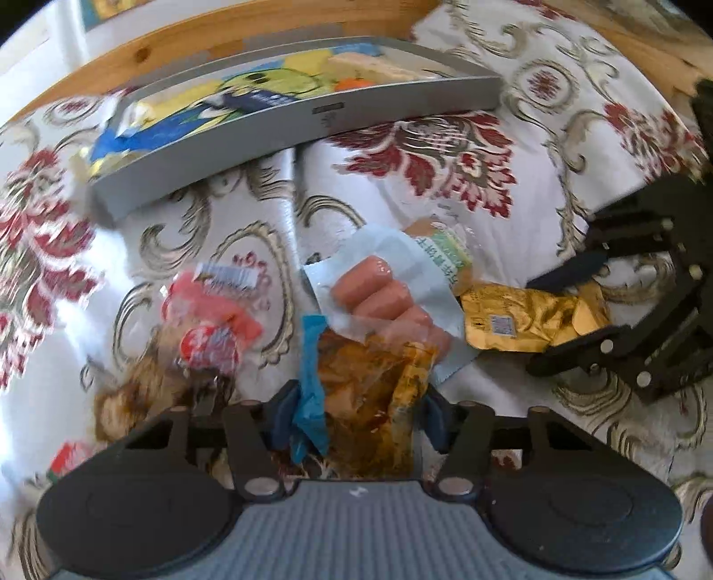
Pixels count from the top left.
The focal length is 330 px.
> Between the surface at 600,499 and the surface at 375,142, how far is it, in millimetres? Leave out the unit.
236
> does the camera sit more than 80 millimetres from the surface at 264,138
Yes
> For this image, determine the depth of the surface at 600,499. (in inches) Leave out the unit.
1.7
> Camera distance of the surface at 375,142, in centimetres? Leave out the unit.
21.7
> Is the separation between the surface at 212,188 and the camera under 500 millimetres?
Yes
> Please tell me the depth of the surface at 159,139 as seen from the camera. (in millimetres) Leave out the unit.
234
